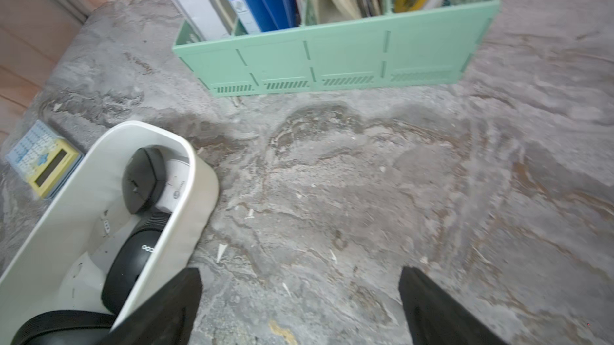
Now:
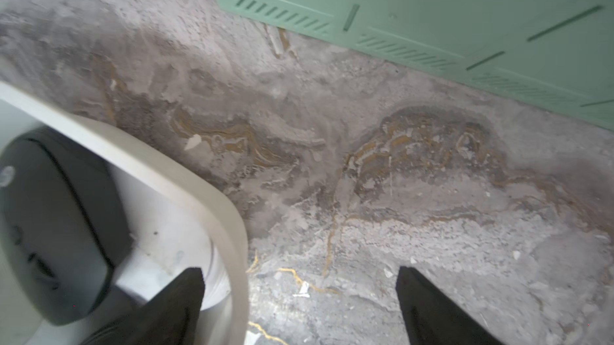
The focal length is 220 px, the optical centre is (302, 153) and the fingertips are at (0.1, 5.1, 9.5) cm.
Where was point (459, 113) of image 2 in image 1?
[326, 103]
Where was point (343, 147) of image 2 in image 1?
[267, 135]
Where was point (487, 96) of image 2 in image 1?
[340, 91]
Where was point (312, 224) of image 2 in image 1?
[254, 176]
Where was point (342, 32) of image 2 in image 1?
[258, 87]
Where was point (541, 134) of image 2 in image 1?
[378, 99]
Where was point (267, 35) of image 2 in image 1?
[232, 100]
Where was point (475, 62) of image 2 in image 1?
[311, 76]
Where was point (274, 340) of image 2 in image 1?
[234, 248]
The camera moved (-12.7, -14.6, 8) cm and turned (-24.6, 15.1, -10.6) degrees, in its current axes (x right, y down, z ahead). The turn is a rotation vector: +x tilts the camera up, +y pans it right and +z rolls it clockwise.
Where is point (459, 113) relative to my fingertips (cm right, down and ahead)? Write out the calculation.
Match in image 1: (326, 103)
Lens distortion: small
Corrected for the turn = (326, 103) rotated by (24.6, -15.1, 10.6) degrees = (287, -14)
Shift in x = 287 − 459 = -172 px
Pixels from centre = 287 − 302 = -15 px
Depth = (focal length × move right − pixels from centre × move ahead) / shift = (220 × (-12.7) − (-15) × 8) / (-172) = (-2794 − (-120)) / (-172) = -2674 / (-172) = 15.5 cm
Right of the camera = (x − centre x) × depth / focal length = (459 − 302) × 15.5 / 220 = 11.1 cm
Down from the camera = (y − centre y) × depth / focal length = (113 − 153) × 15.5 / 220 = -2.8 cm
From the fingertips = (right, down, depth) − fingertips = (11.1, -2.8, 15.5) − (0.1, 5.1, 9.5) = (11.0, -7.9, 6.0) cm
Between the fingers? no
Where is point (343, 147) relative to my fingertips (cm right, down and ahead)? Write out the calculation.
Match in image 1: (267, 135)
Lens distortion: small
Corrected for the turn = (267, 135) rotated by (24.6, -15.1, 10.6) degrees = (207, 8)
Shift in y = 8 − 147 = -139 px
Pixels from centre = 8 − 153 = -145 px
Depth = (focal length × move down − pixels from centre × move ahead) / shift = (220 × (-14.6) − (-145) × 8) / (-139) = (-3212 − (-1160)) / (-139) = -2052 / (-139) = 14.8 cm
Right of the camera = (x − centre x) × depth / focal length = (343 − 302) × 14.8 / 220 = 2.8 cm
Down from the camera = (y − centre y) × depth / focal length = (147 − 153) × 14.8 / 220 = -0.4 cm
From the fingertips = (right, down, depth) − fingertips = (2.8, -0.4, 14.8) − (0.1, 5.1, 9.5) = (2.7, -5.5, 5.3) cm
Between the fingers? no
